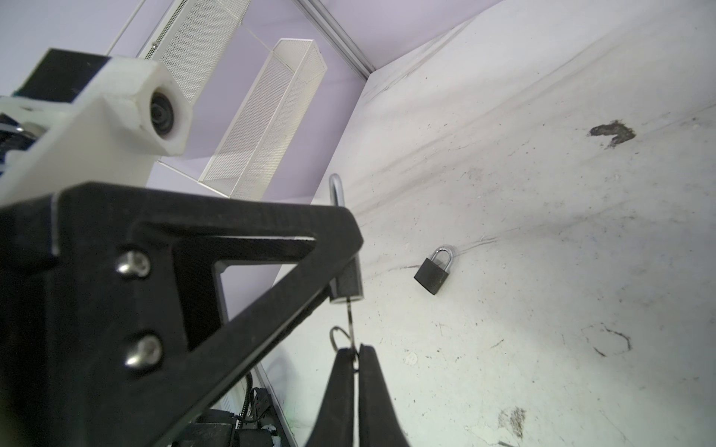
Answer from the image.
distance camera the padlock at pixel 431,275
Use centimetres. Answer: 28.7
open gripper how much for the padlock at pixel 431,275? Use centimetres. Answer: 3.0
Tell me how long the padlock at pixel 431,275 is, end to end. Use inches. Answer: 2.1
